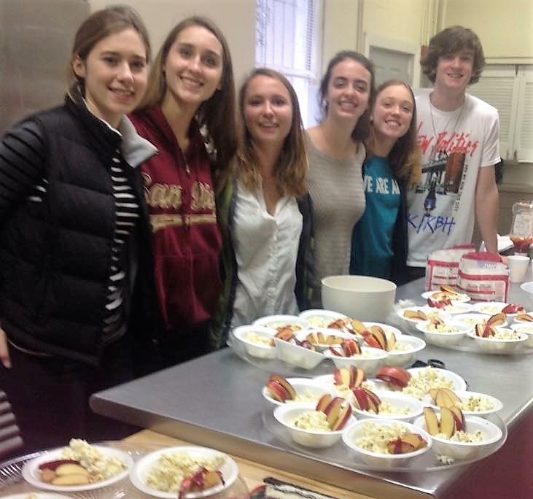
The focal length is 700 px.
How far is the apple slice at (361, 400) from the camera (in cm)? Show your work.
Edge pixels: (357, 387), (365, 410)
Real size ~ 4.2 cm
Size in the image = sqrt((365 - 357)**2 + (410 - 387)**2) = 24 px
Depth = focal length * real size / size in the image = 700 * 4.2 / 24 = 122.5 cm
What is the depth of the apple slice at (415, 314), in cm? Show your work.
Edge pixels: (403, 313), (426, 316)
Real size ~ 6.0 cm
Size in the image = sqrt((426 - 403)**2 + (316 - 313)**2) = 23 px
Depth = focal length * real size / size in the image = 700 * 6.0 / 23 = 182.6 cm
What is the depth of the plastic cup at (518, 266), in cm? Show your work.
Edge pixels: (517, 253), (517, 283)
Real size ~ 10.3 cm
Size in the image = 283 - 253 = 30 px
Depth = focal length * real size / size in the image = 700 * 10.3 / 30 = 240.3 cm
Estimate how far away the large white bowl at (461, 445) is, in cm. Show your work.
Edge pixels: (419, 428), (500, 428)
Real size ~ 12.1 cm
Size in the image = 500 - 419 = 81 px
Depth = focal length * real size / size in the image = 700 * 12.1 / 81 = 104.6 cm
